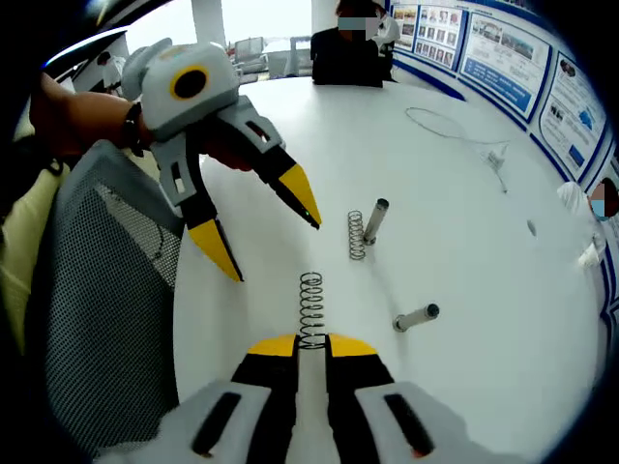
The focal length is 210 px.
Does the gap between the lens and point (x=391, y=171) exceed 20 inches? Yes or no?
No

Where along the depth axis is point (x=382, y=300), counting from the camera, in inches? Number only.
7.0

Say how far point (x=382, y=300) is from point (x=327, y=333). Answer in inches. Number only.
2.4

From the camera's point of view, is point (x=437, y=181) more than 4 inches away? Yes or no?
Yes

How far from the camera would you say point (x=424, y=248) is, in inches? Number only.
8.1

